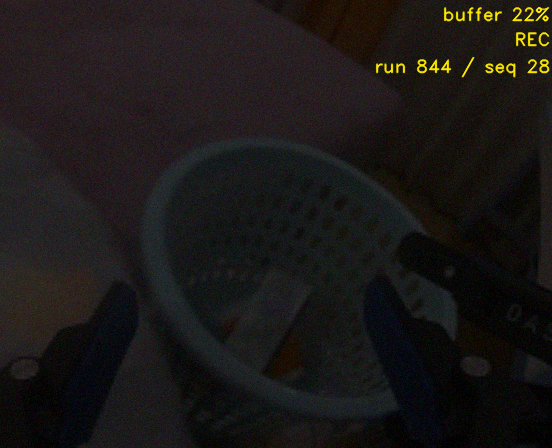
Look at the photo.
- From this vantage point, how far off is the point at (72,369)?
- 3.0 in
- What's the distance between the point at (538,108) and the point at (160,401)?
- 67.4 in
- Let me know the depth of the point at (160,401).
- 7.4 in
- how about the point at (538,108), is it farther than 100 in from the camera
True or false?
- false
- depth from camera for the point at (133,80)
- 26.9 in
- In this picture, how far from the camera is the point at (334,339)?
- 18.3 in
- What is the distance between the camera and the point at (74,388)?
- 2.8 in
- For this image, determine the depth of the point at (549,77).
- 50.5 in
